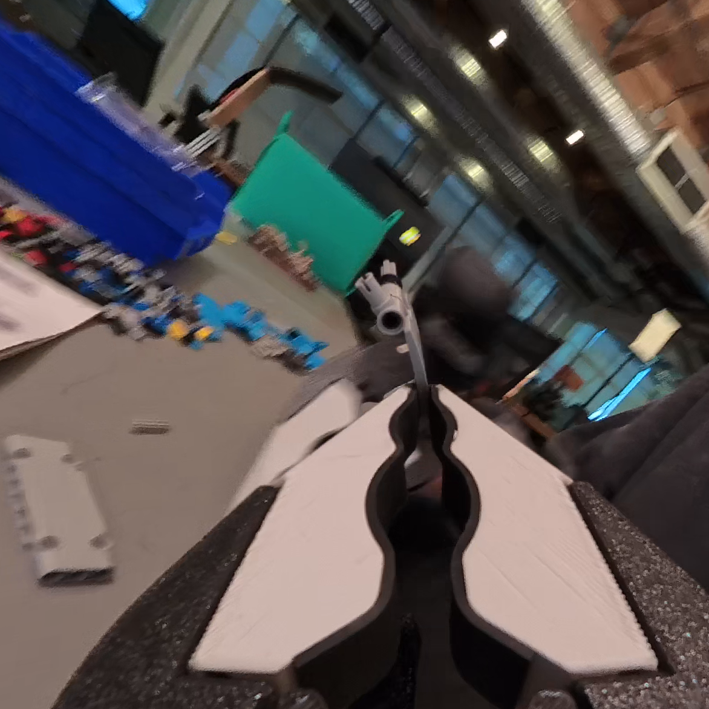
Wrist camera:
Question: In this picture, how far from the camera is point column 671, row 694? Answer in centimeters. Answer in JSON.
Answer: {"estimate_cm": 4.9}

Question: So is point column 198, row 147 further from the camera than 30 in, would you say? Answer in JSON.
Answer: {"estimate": true}

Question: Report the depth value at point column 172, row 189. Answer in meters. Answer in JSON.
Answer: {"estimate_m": 0.522}

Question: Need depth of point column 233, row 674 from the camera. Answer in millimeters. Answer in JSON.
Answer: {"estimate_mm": 60}

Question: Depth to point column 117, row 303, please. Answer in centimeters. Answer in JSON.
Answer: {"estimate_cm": 40.8}

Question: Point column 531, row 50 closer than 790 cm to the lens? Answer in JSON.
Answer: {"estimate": true}

